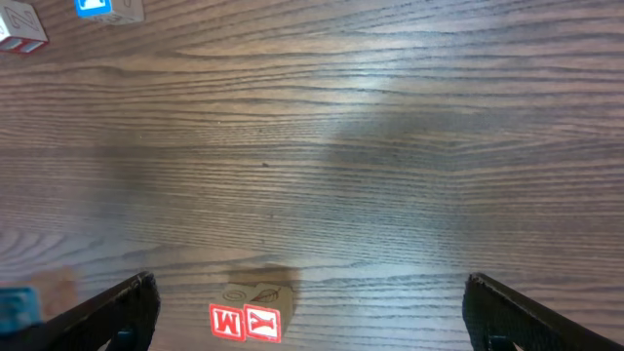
> How far off is the surface at (182, 312) from the surface at (132, 142) in centimeters? Leave out the unit.
16.7
> Range to the surface at (49, 270) in centimeters? Leave out the unit.
34.3
> depth from camera for the surface at (297, 107)
Use centimeters. Leave out the unit.
22.2
> Is the surface at (200, 35) nearer the camera than the surface at (481, 66) is? Return a boolean.
False
> What depth does the camera see the surface at (104, 259) at in centimeters? Leave out the unit.
31.5
> What's the range from the camera to the surface at (182, 312) in centimeters? Leave out the unit.
30.4
> Find the depth of the surface at (132, 142). Use centimeters. Leave out the unit.
26.9
